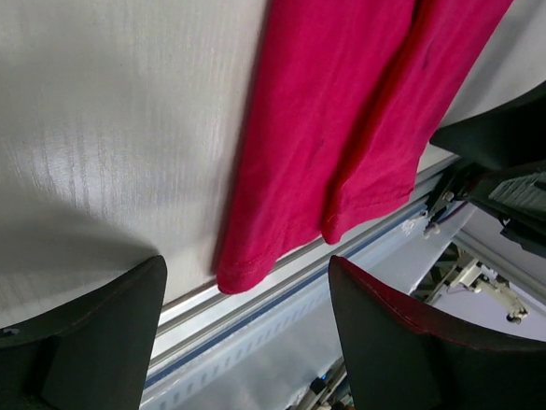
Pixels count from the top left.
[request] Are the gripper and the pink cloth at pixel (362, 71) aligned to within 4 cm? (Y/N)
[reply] N
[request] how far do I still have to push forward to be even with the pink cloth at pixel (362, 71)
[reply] ~6.5 cm
